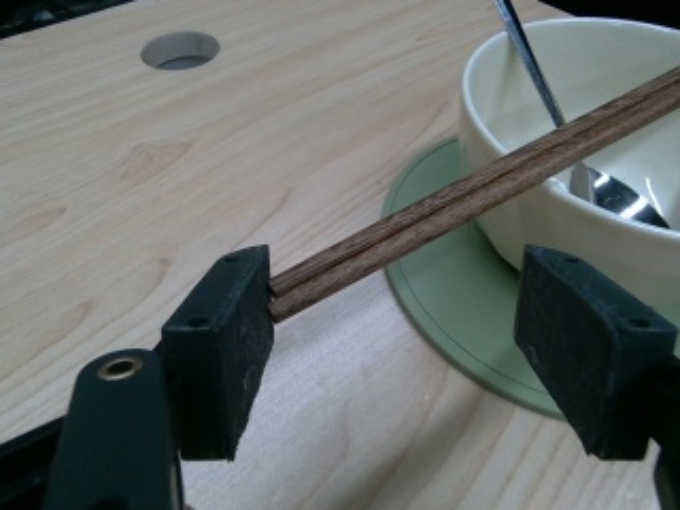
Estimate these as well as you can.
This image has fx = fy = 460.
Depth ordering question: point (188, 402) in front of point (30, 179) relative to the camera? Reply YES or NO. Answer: YES
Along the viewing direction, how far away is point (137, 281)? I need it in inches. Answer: 7
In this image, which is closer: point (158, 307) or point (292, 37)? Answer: point (158, 307)
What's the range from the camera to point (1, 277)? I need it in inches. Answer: 7
